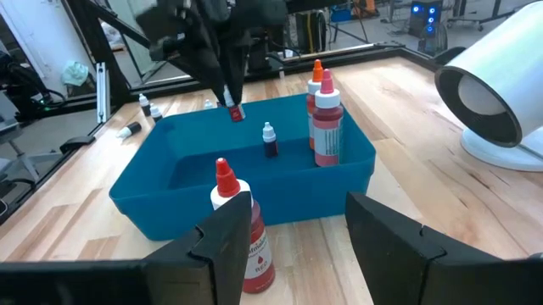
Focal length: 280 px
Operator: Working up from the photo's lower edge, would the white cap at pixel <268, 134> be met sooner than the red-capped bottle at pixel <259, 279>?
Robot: no
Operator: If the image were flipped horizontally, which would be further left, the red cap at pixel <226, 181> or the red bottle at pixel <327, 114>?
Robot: the red bottle
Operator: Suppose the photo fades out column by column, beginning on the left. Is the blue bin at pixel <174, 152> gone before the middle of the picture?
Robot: yes
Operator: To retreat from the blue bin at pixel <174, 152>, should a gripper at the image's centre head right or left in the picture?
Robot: right
